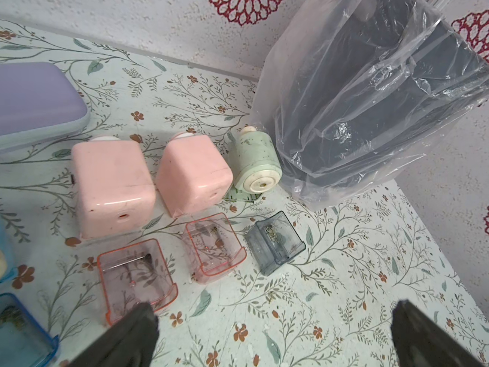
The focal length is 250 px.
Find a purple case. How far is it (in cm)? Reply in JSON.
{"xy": [9, 106], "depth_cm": 22.5}
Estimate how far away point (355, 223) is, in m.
0.460
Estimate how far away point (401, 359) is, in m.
0.092
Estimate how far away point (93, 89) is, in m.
0.331
